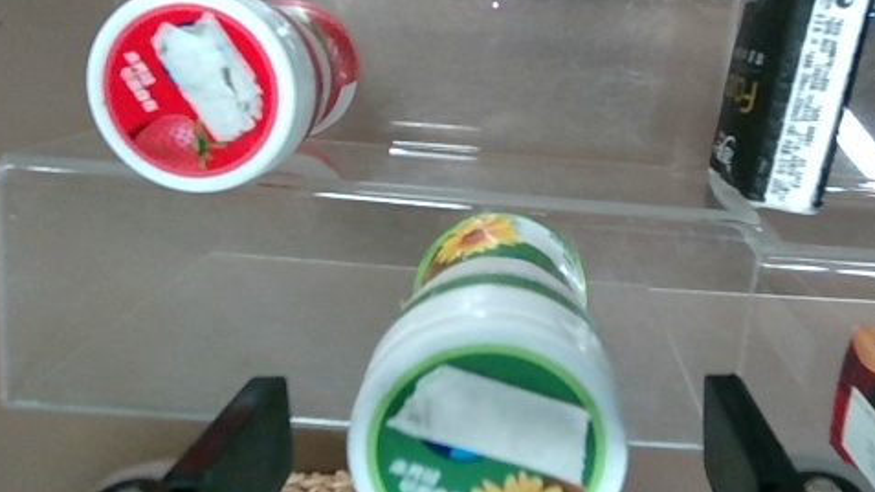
| the small white green-labelled gum bottle located at x=485, y=434 from gripper fingertips (m) | 0.023 |
